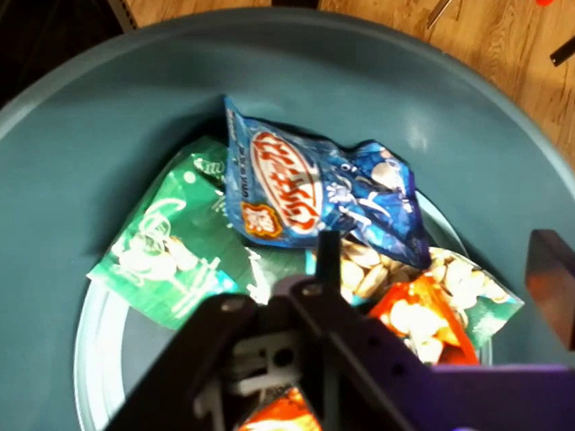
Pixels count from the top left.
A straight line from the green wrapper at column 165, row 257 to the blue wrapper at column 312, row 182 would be 8 cm long.
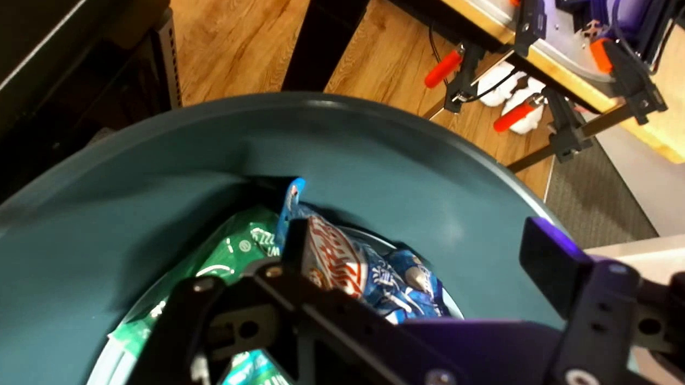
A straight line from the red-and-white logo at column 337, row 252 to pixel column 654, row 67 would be 54 cm long.
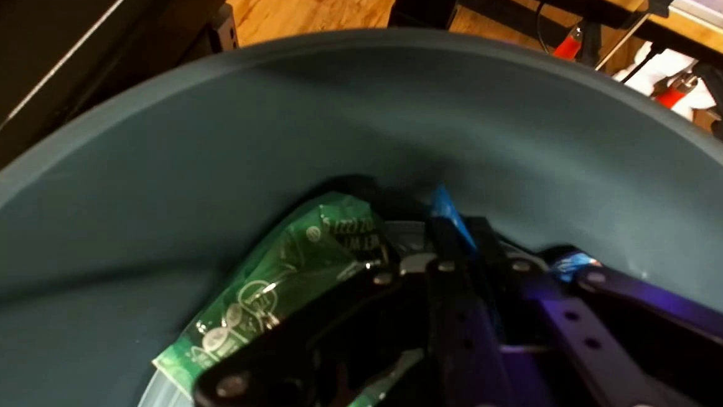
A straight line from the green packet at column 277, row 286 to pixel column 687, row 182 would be 16 cm long.
